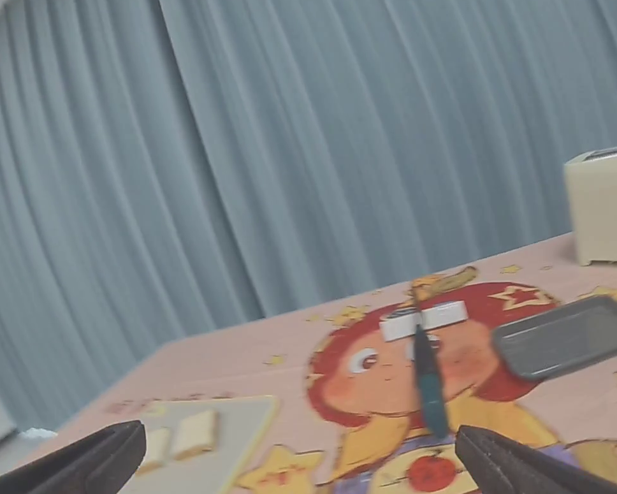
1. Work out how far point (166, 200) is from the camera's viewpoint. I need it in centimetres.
131.8
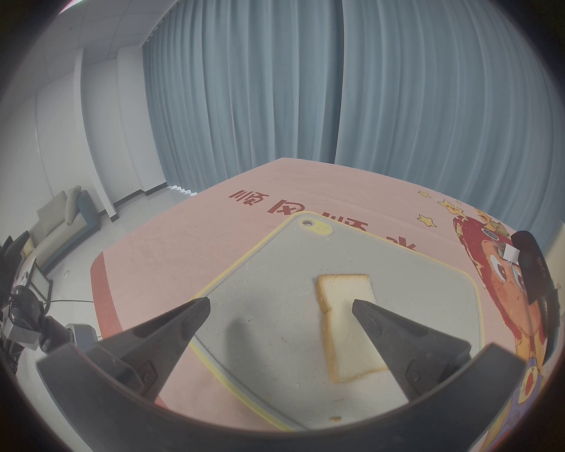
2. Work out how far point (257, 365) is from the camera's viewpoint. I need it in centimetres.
7.5
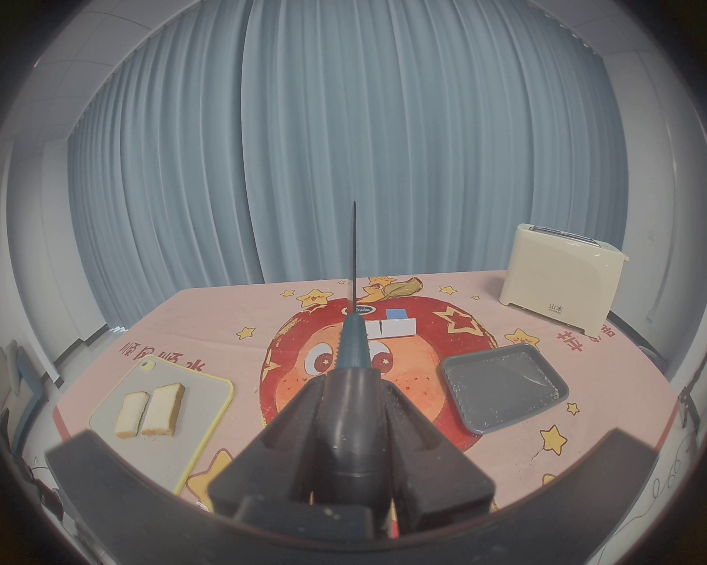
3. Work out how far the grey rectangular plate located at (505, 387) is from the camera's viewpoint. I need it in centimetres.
17.7
